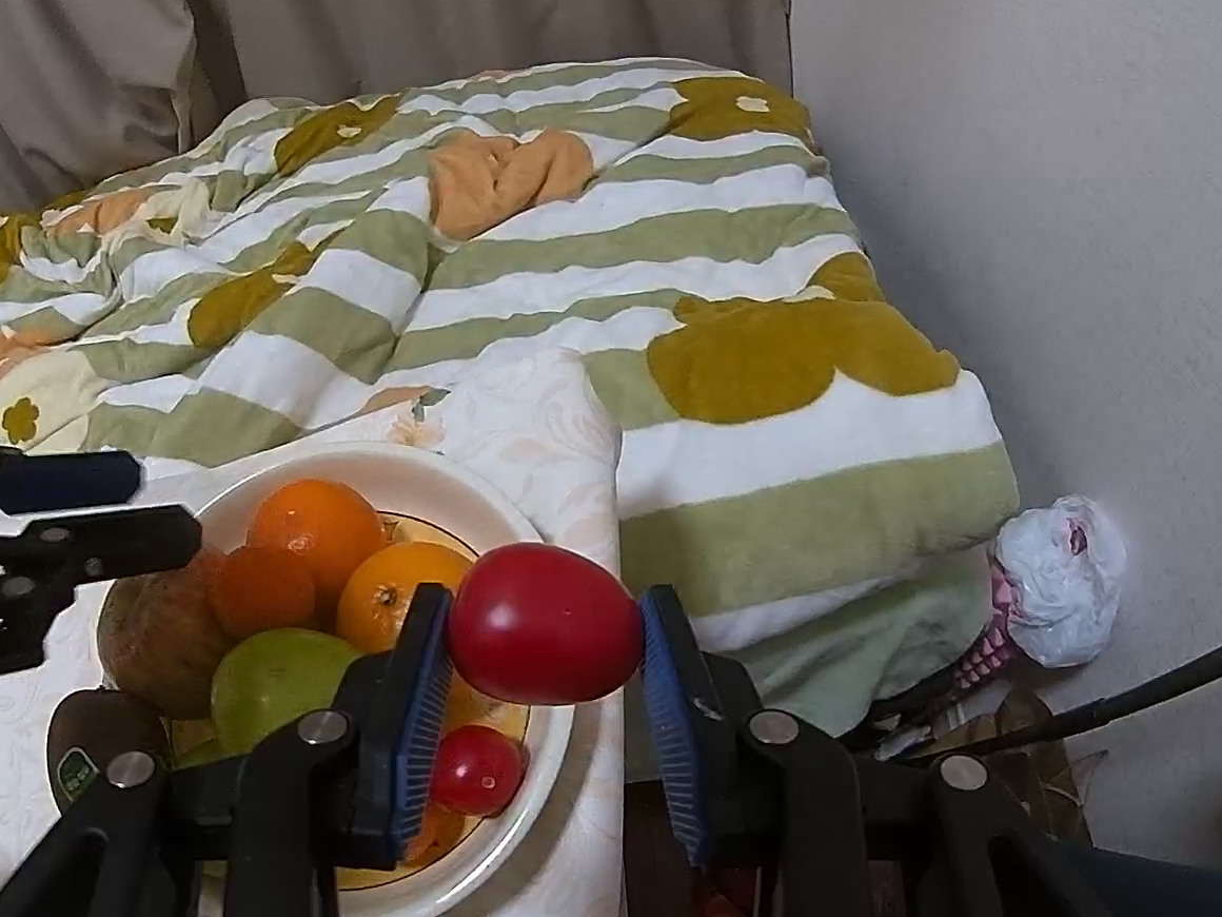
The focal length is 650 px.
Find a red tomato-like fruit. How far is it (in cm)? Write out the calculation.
Position in the image: (541, 624)
Endpoints: (449, 623), (642, 623)
Size in pixels = 642 - 449 = 193 px
Actual size: about 3.4 cm
Depth = focal length * actual size / size in pixels = 650 * 3.4 / 193 = 11.5 cm
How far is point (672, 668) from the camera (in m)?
0.093
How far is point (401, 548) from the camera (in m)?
0.217
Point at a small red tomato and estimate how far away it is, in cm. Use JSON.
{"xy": [477, 766], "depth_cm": 18.1}
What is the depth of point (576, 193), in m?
0.748
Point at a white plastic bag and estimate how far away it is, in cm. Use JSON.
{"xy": [1063, 552], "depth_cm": 44.7}
